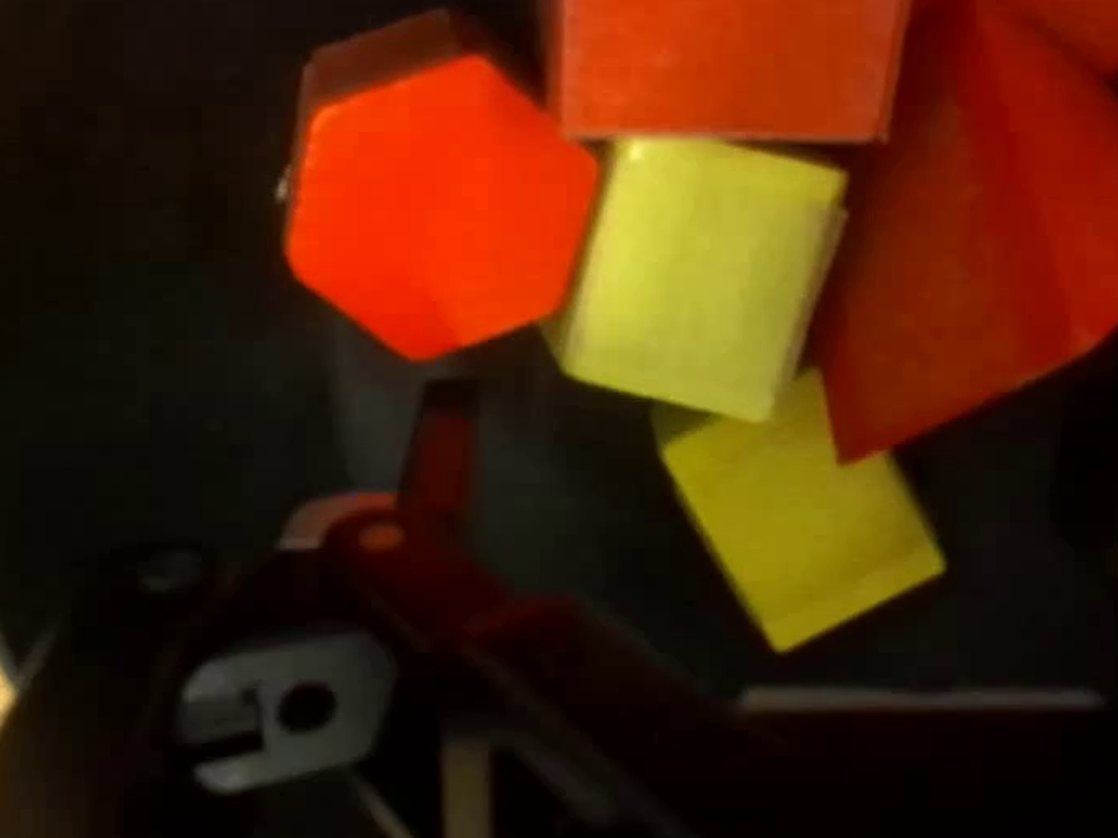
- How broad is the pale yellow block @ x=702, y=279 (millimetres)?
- ~30 mm
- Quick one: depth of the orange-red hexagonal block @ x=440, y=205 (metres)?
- ~0.141 m
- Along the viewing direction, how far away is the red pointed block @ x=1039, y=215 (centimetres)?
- ~12.7 cm
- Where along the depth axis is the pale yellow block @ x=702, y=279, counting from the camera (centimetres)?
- ~14.6 cm
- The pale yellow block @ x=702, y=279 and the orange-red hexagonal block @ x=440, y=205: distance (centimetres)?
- ~3.3 cm
